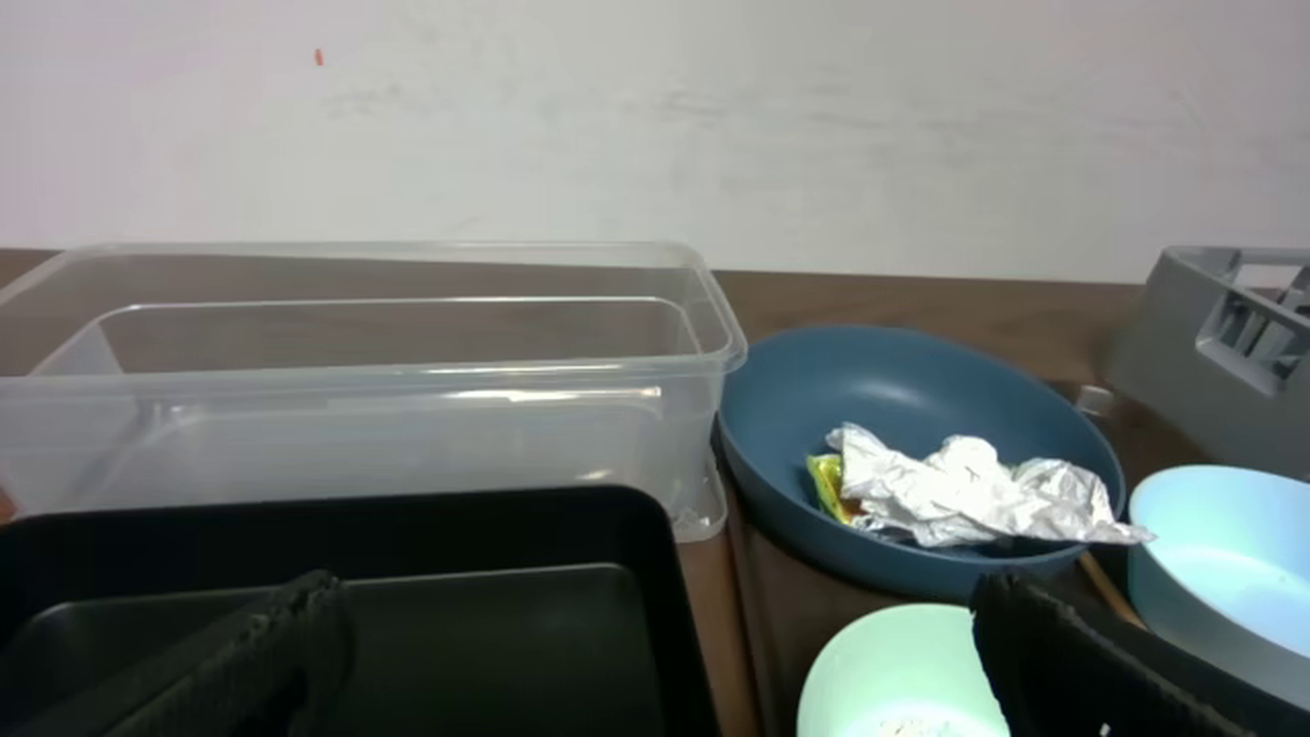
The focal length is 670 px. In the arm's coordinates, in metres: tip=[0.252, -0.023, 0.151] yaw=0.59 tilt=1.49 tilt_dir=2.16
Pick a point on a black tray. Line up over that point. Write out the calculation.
Black tray: pixel (516, 590)
Spot straight below the gripper: below the image
Offset right in the image: about -0.049 m
Offset up in the image: about 0.136 m
Image right, in the arm's axes = (cos(yaw), sin(yaw)) = (cos(0.59), sin(0.59)) = (0.831, 0.556)
Image up, in the arm's axes = (-sin(yaw), cos(yaw)) = (-0.556, 0.831)
Move = offset right * image right + offset up * image up = -0.049 * (0.831, 0.556) + 0.136 * (-0.556, 0.831) = (-0.116, 0.086) m
Target = tip + move = (0.252, -0.023) + (-0.116, 0.086) = (0.136, 0.063) m
Length of the move = sqrt((-0.116)^2 + 0.086^2) = 0.144 m
Lined up before moving (within 0.02 m)? 0.144 >= 0.02, so no
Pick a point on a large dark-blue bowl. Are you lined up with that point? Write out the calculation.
Large dark-blue bowl: pixel (889, 379)
Spot straight below the gripper: below the image
Offset right in the image: about 0.157 m
Offset up in the image: about 0.298 m
Image right, in the arm's axes = (cos(yaw), sin(yaw)) = (cos(0.59), sin(0.59)) = (0.831, 0.556)
Image up, in the arm's axes = (-sin(yaw), cos(yaw)) = (-0.556, 0.831)
Move = offset right * image right + offset up * image up = 0.157 * (0.831, 0.556) + 0.298 * (-0.556, 0.831) = (-0.035, 0.335) m
Target = tip + move = (0.252, -0.023) + (-0.035, 0.335) = (0.217, 0.312) m
Length of the move = sqrt((-0.035)^2 + 0.335^2) = 0.337 m
Lined up (within 0.02 m)? 0.337 >= 0.02, so no
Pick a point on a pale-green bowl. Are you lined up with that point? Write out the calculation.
Pale-green bowl: pixel (897, 668)
Spot straight below the gripper: below the image
Offset right in the image: about 0.102 m
Offset up in the image: about 0.091 m
Image right, in the arm's axes = (cos(yaw), sin(yaw)) = (cos(0.59), sin(0.59)) = (0.831, 0.556)
Image up, in the arm's axes = (-sin(yaw), cos(yaw)) = (-0.556, 0.831)
Move = offset right * image right + offset up * image up = 0.102 * (0.831, 0.556) + 0.091 * (-0.556, 0.831) = (0.034, 0.132) m
Target = tip + move = (0.252, -0.023) + (0.034, 0.132) = (0.286, 0.109) m
Length of the move = sqrt(0.034^2 + 0.132^2) = 0.136 m
Lined up (within 0.02 m)? 0.136 >= 0.02, so no
